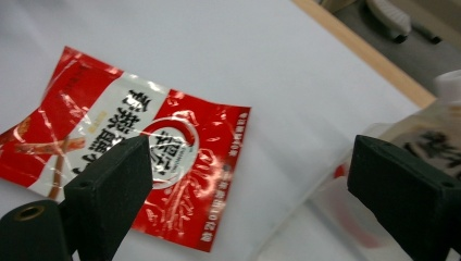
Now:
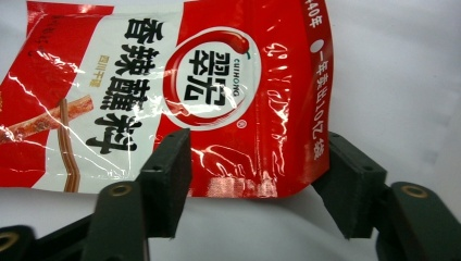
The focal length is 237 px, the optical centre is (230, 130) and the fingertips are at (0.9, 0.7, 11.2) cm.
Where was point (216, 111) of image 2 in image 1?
[158, 177]
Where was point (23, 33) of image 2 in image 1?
[52, 63]
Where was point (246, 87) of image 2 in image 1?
[180, 169]
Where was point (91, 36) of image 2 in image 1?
[101, 94]
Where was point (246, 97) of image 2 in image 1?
[177, 176]
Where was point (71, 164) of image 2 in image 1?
[57, 180]
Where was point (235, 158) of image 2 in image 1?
[156, 210]
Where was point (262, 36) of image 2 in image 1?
[203, 141]
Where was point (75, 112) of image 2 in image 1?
[72, 147]
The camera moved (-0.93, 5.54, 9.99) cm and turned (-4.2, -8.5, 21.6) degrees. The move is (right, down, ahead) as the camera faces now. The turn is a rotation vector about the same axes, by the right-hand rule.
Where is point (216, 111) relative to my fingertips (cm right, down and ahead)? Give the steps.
In image 1: (158, 177)
Lens distortion: small
With the camera's turn undone = (158, 177) rotated by (4.2, 8.5, -21.6) degrees = (213, 174)
Shift in y = 174 - 111 = 63 px
Pixels from centre = 174 - 130 = 44 px
Depth = (focal length * move down - pixels from centre * move ahead) / shift = (237 * 5.54 - 44 * 9.99) / 63 = (1312.98 - 439.56) / 63 = 873.42 / 63 = 13.9 cm
Right of the camera = (x - centre x) * depth / focal length = (216 - 230) * 13.9 / 237 = -0.8 cm
Down from the camera = (y - centre y) * depth / focal length = (111 - 130) * 13.9 / 237 = -1.1 cm
From the fingertips = (right, down, depth) - fingertips = (-0.8, -1.1, 13.9) - (0.9, 0.7, 11.2) = (-1.7, -1.8, 2.7) cm
If I closed now, would that point be between the fingertips? no
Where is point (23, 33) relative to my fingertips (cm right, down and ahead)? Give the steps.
In image 1: (52, 63)
Lens distortion: small
With the camera's turn undone = (52, 63) rotated by (4.2, 8.5, -21.6) degrees = (86, 111)
Shift in y = 111 - 33 = 78 px
Pixels from centre = 111 - 130 = -19 px
Depth = (focal length * move down - pixels from centre * move ahead) / shift = (237 * 5.54 - (-19) * 9.99) / 78 = (1312.98 - (-189.81)) / 78 = 1502.79 / 78 = 19.3 cm
Right of the camera = (x - centre x) * depth / focal length = (23 - 230) * 19.3 / 237 = -16.9 cm
Down from the camera = (y - centre y) * depth / focal length = (33 - 130) * 19.3 / 237 = -7.9 cm
From the fingertips = (right, down, depth) - fingertips = (-16.9, -7.9, 19.3) - (0.9, 0.7, 11.2) = (-17.8, -8.6, 8.1) cm
If I closed now, would that point be between the fingertips? no
